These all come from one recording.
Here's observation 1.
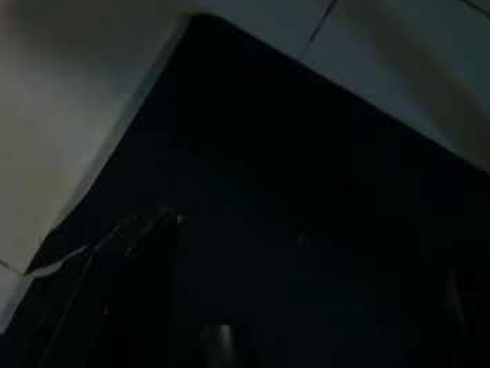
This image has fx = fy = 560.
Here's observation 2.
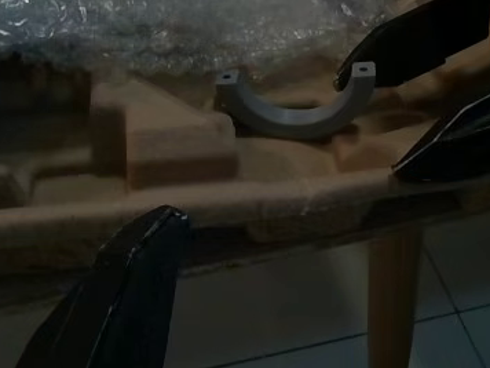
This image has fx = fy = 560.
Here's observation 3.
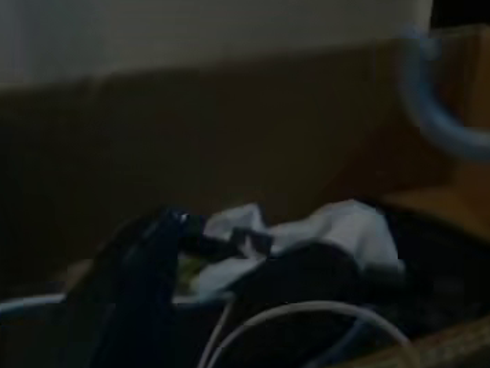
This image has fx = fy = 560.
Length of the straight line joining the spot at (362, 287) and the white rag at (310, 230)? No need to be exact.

3 inches

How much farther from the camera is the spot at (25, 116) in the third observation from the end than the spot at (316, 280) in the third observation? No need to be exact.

11 inches

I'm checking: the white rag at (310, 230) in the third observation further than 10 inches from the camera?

Yes

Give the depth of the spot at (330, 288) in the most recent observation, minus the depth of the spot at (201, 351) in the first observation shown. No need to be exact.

-10 inches

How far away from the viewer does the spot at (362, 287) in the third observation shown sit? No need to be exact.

15 inches

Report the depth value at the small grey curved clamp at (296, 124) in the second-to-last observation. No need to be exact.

9 inches

